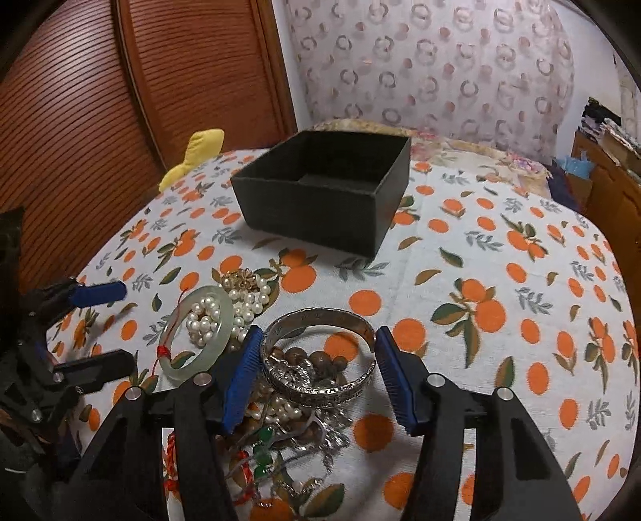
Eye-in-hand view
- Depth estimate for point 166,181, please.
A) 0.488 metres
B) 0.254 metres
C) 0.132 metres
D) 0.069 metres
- A) 0.488 metres
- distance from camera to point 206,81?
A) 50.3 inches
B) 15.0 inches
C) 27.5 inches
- C) 27.5 inches
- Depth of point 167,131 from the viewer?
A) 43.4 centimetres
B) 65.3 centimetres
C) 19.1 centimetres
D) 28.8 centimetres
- B) 65.3 centimetres
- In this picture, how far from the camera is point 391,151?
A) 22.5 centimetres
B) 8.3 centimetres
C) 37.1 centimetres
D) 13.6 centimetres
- A) 22.5 centimetres
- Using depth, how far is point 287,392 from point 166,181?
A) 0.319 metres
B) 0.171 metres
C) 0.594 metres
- C) 0.594 metres
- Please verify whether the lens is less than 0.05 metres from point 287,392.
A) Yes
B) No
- B) No
